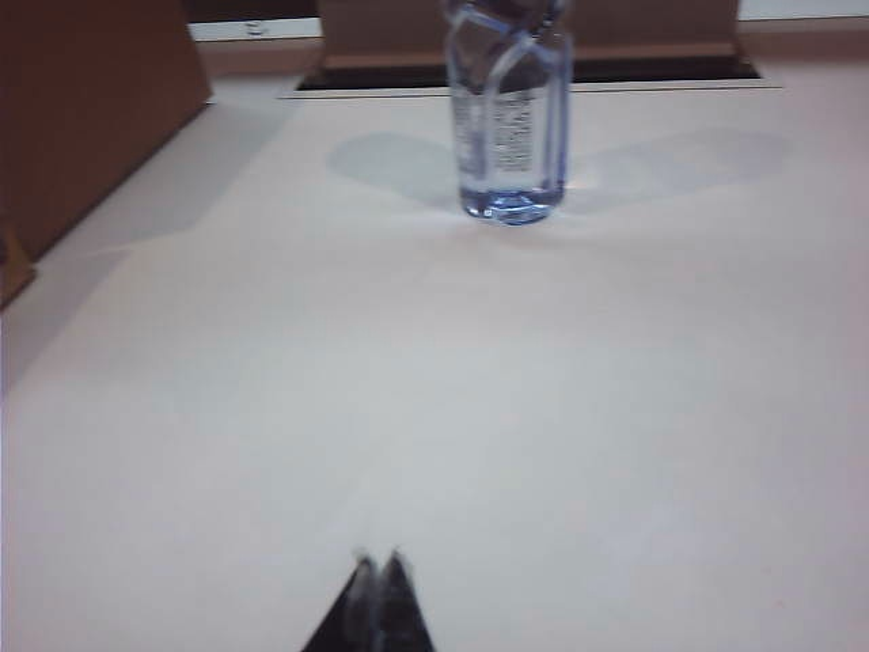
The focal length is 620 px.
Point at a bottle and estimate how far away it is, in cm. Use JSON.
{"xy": [508, 46], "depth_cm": 28.6}
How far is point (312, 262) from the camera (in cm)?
33.4
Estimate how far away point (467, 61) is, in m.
0.297
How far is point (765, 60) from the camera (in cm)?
49.9
